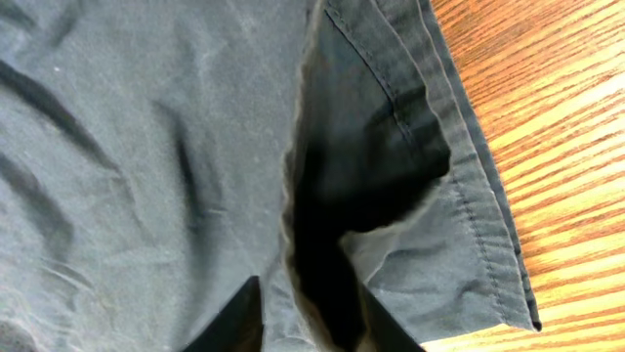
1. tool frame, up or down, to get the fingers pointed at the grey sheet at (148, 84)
up
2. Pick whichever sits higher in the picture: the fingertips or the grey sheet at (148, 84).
the grey sheet at (148, 84)
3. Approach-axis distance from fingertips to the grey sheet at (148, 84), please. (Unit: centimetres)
6.0
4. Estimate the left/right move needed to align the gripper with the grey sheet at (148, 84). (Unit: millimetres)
left by 66
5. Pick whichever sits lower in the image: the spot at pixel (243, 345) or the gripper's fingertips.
the spot at pixel (243, 345)
